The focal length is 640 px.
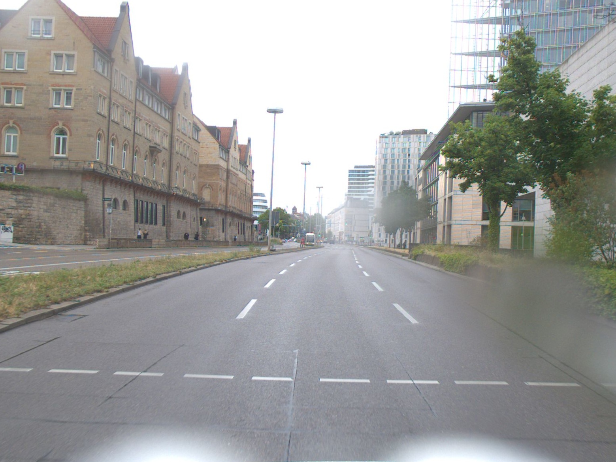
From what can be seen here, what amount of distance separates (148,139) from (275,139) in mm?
20402

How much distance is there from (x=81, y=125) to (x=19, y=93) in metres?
6.13

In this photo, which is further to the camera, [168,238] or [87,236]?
[168,238]

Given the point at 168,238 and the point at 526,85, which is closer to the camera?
the point at 526,85

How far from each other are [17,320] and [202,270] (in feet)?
46.6

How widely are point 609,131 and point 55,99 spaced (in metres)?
46.4

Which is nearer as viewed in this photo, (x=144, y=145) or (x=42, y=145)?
(x=42, y=145)

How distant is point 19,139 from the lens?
5521cm

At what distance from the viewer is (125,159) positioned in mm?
63834

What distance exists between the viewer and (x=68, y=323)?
983 cm

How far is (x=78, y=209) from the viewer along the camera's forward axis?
173ft

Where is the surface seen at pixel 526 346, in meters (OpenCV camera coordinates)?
(2.99, 1.51, 8.67)

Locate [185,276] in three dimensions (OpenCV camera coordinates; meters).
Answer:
(-3.79, 1.36, 19.93)

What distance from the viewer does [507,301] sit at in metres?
14.2

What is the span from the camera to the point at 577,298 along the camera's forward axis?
12083 millimetres

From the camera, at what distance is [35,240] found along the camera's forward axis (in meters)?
45.5

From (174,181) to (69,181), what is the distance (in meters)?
24.3

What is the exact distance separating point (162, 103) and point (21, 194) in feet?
106

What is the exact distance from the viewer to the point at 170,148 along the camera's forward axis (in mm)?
77878

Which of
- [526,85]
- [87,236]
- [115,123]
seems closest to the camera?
[526,85]

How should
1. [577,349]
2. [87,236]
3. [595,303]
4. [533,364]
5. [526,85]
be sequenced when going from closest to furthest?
[533,364] < [577,349] < [595,303] < [526,85] < [87,236]

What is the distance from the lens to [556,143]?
2263cm

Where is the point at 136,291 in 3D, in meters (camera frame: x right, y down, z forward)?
(-3.99, 1.35, 14.92)
